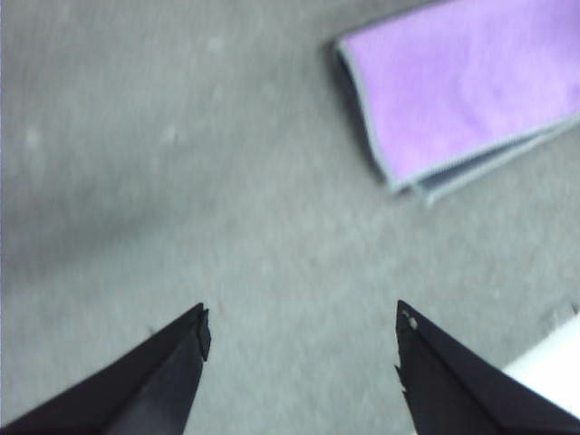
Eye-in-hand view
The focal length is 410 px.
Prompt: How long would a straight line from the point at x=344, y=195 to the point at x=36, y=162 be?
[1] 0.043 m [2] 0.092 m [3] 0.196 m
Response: [3] 0.196 m

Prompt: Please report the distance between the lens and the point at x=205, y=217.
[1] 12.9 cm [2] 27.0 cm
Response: [2] 27.0 cm

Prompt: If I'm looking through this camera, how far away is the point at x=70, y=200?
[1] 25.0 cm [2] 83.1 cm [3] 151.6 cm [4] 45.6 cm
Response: [1] 25.0 cm

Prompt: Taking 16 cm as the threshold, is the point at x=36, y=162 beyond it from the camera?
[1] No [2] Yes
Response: [2] Yes

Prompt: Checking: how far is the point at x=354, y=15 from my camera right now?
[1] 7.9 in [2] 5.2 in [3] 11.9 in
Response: [3] 11.9 in

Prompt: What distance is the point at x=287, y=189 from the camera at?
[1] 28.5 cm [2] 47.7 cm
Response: [1] 28.5 cm

